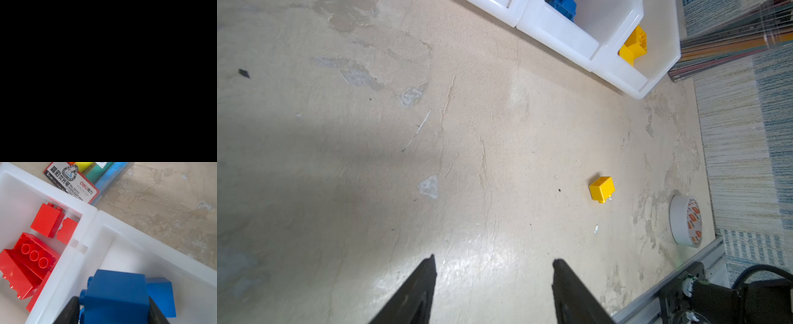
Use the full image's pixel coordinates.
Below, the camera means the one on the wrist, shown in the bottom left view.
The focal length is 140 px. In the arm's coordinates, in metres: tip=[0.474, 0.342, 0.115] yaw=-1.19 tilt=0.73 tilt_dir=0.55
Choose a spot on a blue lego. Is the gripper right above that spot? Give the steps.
Blue lego: at (115, 306)
Where the gripper would land: (109, 306)
Gap right in the picture ≈ 0.006 m
Gap up in the picture ≈ 0.004 m
Picture right, in the arm's axes = (cos(yaw), sin(yaw)) = (cos(-1.19), sin(-1.19)) = (0.372, -0.928)
Picture up, in the arm's axes = (-sin(yaw), cos(yaw)) = (0.928, 0.372)
Move = gap right × picture right + gap up × picture up = 0.006 × (0.372, -0.928) + 0.004 × (0.928, 0.372) = (0.006, -0.004) m
New position = tip + move = (0.474, 0.342) + (0.006, -0.004) = (0.480, 0.338) m
Distance to move = √(0.006² + (-0.004)²) = 0.007 m
Lined up (within 0.02 m)? 0.007 < 0.02, so yes
